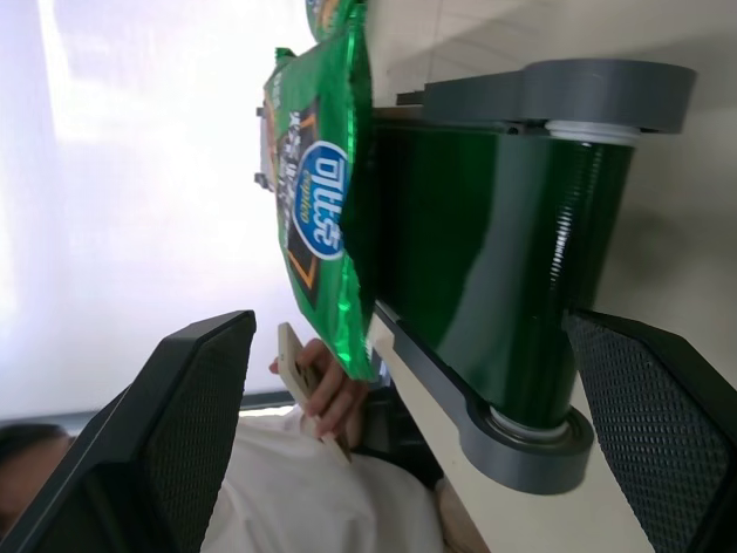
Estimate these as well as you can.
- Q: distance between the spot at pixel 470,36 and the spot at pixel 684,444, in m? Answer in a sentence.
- The Euclidean distance from the spot at pixel 470,36 to the spot at pixel 684,444 measures 0.258 meters.
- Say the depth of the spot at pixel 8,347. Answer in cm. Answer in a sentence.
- The camera is separated from the spot at pixel 8,347 by 89.4 centimeters.
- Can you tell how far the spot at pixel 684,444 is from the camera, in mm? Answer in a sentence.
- The spot at pixel 684,444 has a depth from the camera of 63 millimeters.
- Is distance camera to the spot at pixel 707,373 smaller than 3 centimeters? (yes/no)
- no
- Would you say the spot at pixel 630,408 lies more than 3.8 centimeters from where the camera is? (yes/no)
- yes
